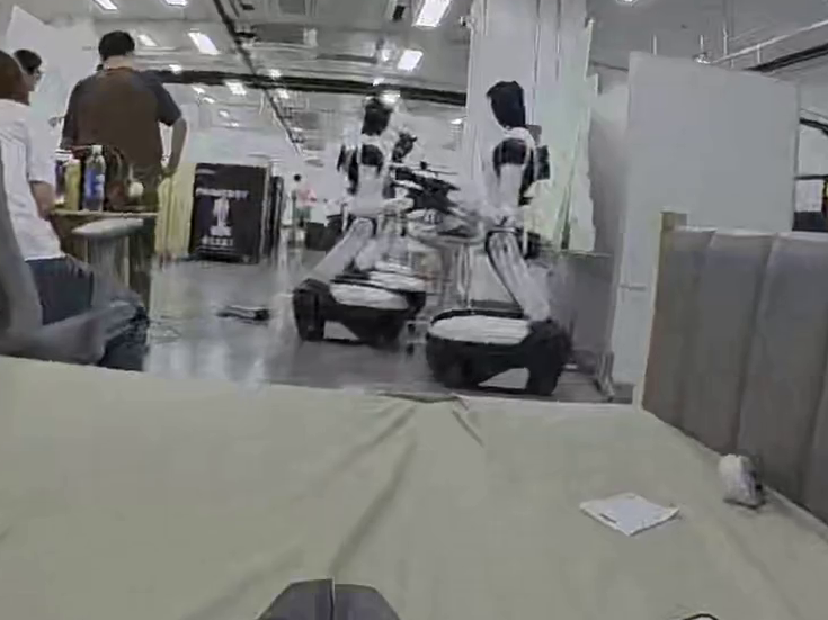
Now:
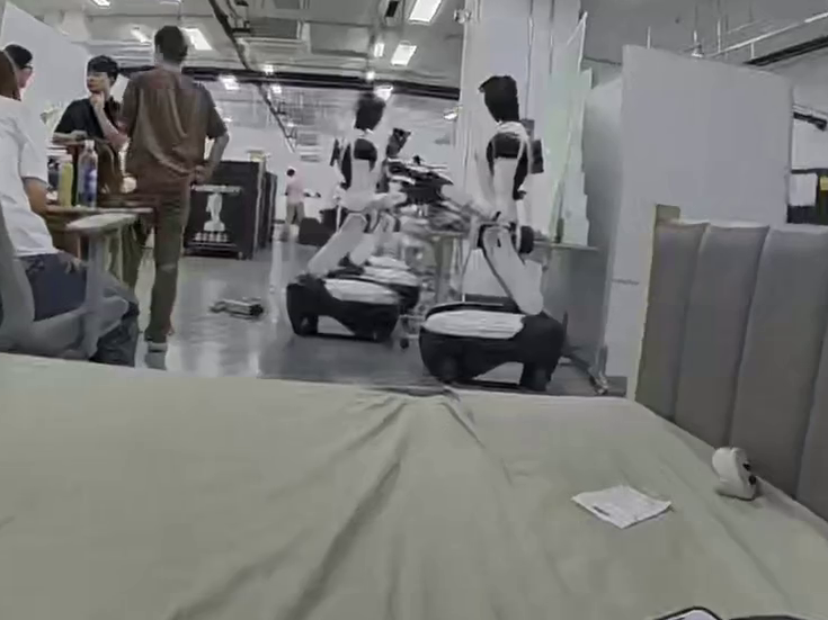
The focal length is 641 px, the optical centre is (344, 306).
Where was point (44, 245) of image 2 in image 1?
[51, 250]
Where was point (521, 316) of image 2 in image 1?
[526, 322]
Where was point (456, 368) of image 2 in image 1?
[462, 374]
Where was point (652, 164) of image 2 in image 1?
[659, 171]
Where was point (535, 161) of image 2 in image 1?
[541, 167]
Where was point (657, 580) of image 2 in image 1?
[663, 587]
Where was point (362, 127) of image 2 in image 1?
[368, 132]
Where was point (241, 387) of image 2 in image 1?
[248, 392]
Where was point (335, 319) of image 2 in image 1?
[341, 323]
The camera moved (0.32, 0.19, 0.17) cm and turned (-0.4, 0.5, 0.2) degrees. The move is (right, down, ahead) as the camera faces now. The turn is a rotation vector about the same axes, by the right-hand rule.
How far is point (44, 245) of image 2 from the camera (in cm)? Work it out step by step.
In image 1: (51, 250)
Lens distortion: too large to triangulate
Estimated depth ≈ 152.1 cm
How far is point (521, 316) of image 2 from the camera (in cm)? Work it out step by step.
In image 1: (526, 322)
Lens distortion: small
With the camera's turn undone = (526, 322) rotated by (0.4, -0.5, -0.2) degrees = (520, 317)
Shift in x = 520 − 521 = -1 px, too small to triangulate
Estimated depth ≈ 306.6 cm
